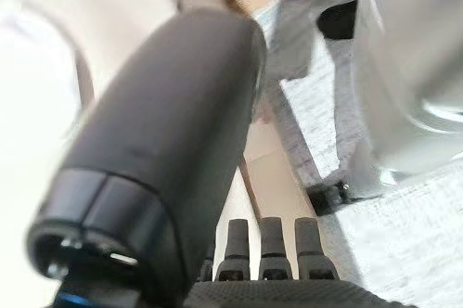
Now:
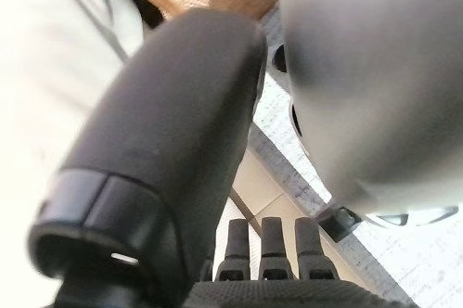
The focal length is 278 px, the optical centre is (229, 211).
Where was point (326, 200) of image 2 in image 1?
[324, 179]
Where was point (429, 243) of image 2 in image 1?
[406, 249]
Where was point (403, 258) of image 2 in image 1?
[376, 255]
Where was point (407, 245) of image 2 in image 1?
[385, 244]
